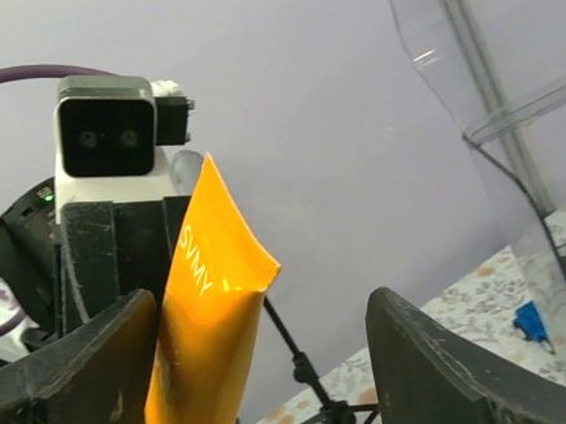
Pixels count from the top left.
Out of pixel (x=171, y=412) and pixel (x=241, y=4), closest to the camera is pixel (x=171, y=412).
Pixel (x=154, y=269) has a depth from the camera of 237 mm.
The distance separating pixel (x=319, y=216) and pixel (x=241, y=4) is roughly 345 mm.
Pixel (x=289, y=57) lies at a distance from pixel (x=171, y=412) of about 783 mm.
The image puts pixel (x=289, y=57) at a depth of 867 mm.
